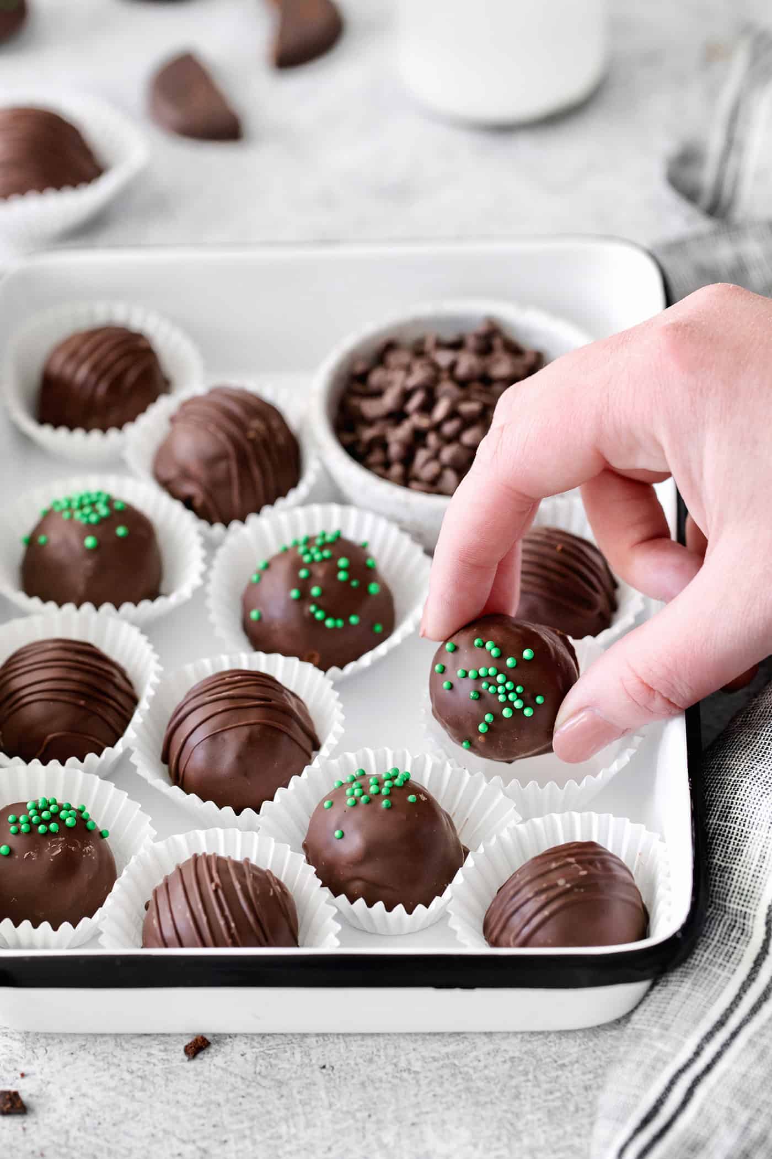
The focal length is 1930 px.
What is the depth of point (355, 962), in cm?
36.6
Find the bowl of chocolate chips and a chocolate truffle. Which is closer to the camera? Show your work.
Bowl of chocolate chips: at (426, 401), depth ≈ 48.6 cm
Chocolate truffle: at (567, 900), depth ≈ 37.7 cm
Depths: 37.7 < 48.6
Answer: chocolate truffle
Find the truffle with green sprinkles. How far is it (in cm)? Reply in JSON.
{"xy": [382, 840], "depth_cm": 38.9}
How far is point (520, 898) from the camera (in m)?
0.382
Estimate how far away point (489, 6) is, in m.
0.566
